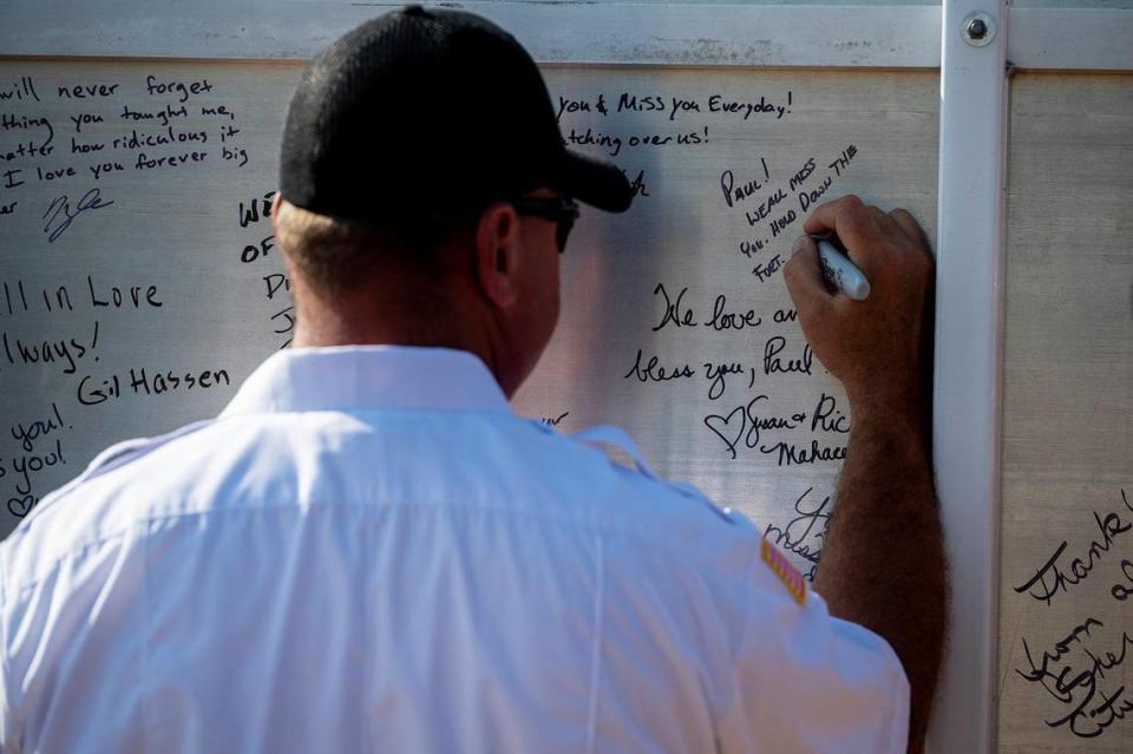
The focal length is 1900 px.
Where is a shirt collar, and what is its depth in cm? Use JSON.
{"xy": [369, 381], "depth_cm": 115.5}
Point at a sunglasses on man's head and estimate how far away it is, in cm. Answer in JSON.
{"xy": [551, 212], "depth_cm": 123.8}
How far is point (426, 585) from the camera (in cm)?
110.1
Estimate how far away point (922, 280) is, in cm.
145.5
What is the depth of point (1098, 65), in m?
1.465
